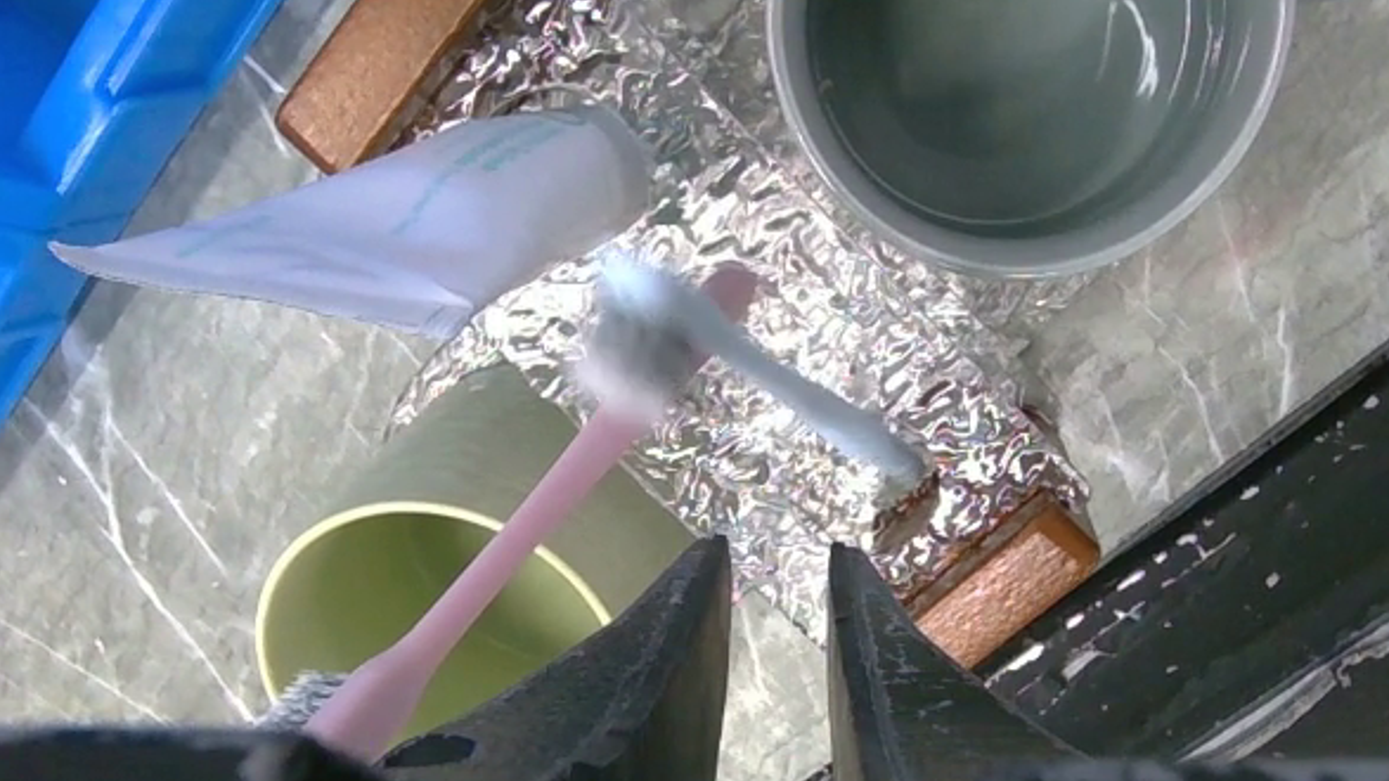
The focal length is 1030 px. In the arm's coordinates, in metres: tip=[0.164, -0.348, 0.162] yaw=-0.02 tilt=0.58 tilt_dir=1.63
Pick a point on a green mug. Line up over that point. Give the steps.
Green mug: pixel (422, 507)
Spot straight below the gripper: (814, 411)
Gap right in the picture ≈ -0.082 m
Gap up in the picture ≈ -0.018 m
Picture right, in the arm's axes = (cos(yaw), sin(yaw)) = (cos(-0.02), sin(-0.02)) = (1.000, -0.020)
Picture up, in the arm's axes = (-sin(yaw), cos(yaw)) = (0.020, 1.000)
Move = gap right × picture right + gap up × picture up = -0.082 × (1.000, -0.020) + (-0.018) × (0.020, 1.000) = (-0.082, -0.016) m
Target = tip + move = (0.164, -0.348) + (-0.082, -0.016) = (0.082, -0.364) m
Distance to move = √((-0.082)² + (-0.016)²) = 0.084 m
Lined up before moving (within 0.02 m)? 0.084 ≥ 0.02, so no
